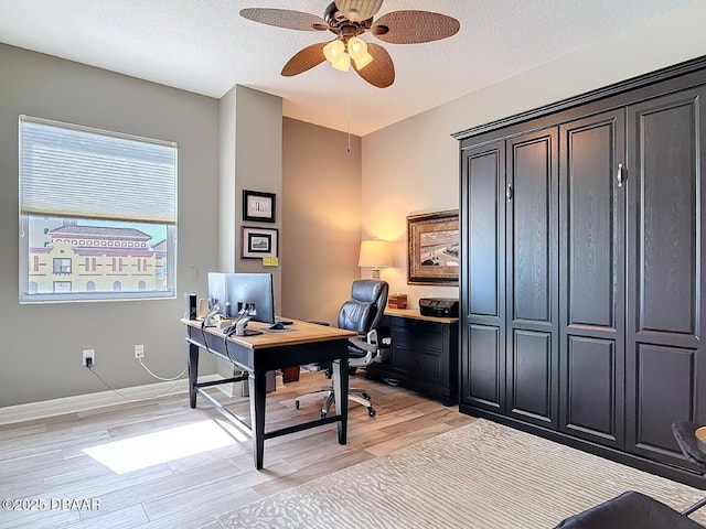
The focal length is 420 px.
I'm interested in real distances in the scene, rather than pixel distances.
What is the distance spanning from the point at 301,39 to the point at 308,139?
71.0 inches

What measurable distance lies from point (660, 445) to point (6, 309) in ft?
14.7

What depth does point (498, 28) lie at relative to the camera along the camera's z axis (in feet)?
9.45

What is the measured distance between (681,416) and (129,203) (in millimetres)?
4240

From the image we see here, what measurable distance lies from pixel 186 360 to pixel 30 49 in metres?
2.84

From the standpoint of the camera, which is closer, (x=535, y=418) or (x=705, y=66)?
(x=705, y=66)

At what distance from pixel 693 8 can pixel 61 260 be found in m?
4.86

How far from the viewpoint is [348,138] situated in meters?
5.21

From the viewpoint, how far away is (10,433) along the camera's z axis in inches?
115

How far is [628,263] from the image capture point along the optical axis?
2.46 metres

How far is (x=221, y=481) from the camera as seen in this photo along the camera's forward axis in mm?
2311

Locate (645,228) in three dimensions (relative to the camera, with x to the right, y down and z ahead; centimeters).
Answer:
(169, -21, 240)

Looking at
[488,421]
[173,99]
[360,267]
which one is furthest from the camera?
[360,267]

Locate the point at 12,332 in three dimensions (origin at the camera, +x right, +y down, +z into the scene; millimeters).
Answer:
(-2599, 518, 3172)

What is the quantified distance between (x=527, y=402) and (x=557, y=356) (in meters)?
0.42

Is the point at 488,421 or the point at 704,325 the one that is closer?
the point at 704,325

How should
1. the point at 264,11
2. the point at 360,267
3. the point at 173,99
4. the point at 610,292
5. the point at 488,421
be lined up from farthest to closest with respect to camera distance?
1. the point at 360,267
2. the point at 173,99
3. the point at 488,421
4. the point at 610,292
5. the point at 264,11

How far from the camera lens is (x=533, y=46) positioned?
10.3 feet

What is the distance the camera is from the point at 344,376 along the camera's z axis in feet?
8.97

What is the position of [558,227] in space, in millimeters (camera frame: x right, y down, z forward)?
(1378, -247, 2781)

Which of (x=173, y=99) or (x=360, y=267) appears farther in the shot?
(x=360, y=267)

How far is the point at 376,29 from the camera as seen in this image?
2.29m

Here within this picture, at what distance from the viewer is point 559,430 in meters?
2.77
